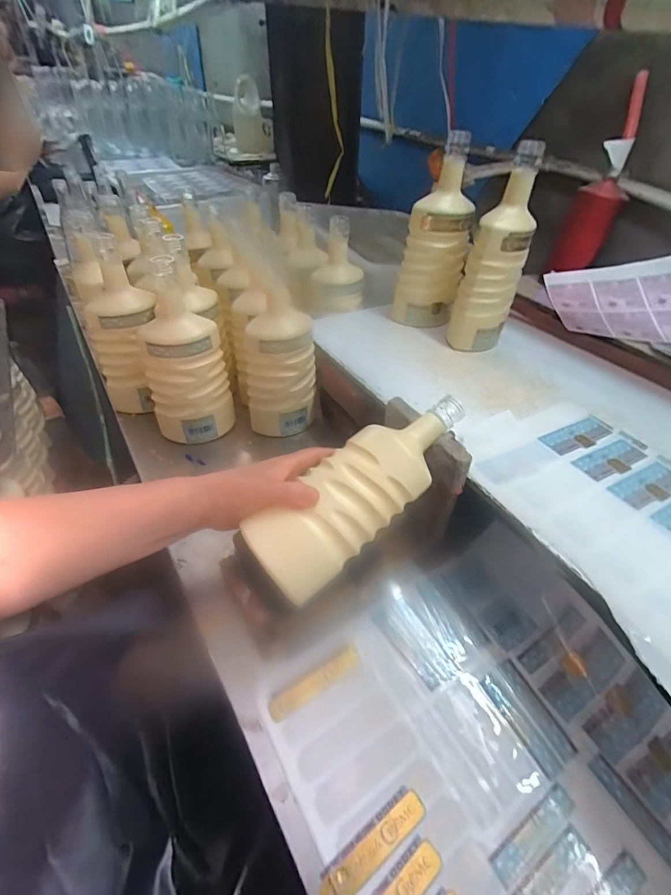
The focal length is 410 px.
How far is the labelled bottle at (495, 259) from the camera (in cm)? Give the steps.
Endpoints: (534, 141), (466, 352)
Physical span: about 30.4 cm
Apparent span = sqrt((534 - 466)^2 + (352 - 141)^2) = 222 px
Depth = focal length * physical span / apparent span = 410 * 30.4 / 222 = 56.1 cm
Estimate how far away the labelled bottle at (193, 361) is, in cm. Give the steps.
Endpoints: (163, 255), (203, 443)
Physical span: about 26.3 cm
Apparent span = sqrt((203 - 163)^2 + (443 - 255)^2) = 192 px
Depth = focal length * physical span / apparent span = 410 * 26.3 / 192 = 56.2 cm
